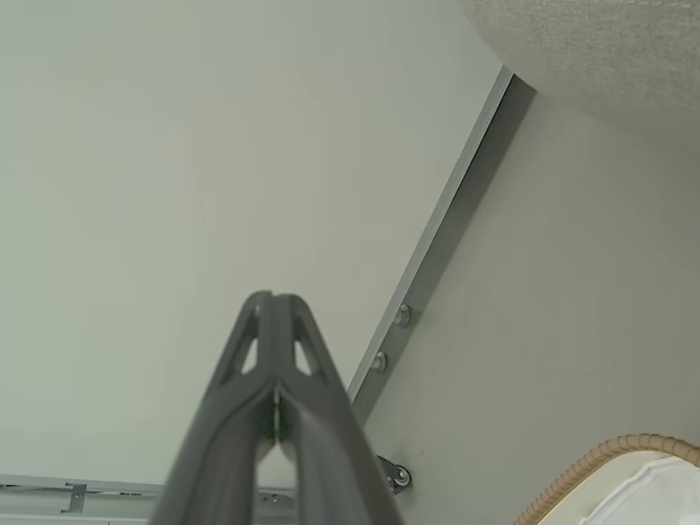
the point at (471, 397) depth (millimeters) ... 723
depth of the point at (408, 218) (millimeters) ... 738
the point at (687, 342) vs the point at (64, 460) nearer ... point at (687, 342)
camera depth of the point at (70, 412) (millimeters) ... 716
camera-nearest of the point at (180, 86) and the point at (233, 269) ... point at (180, 86)
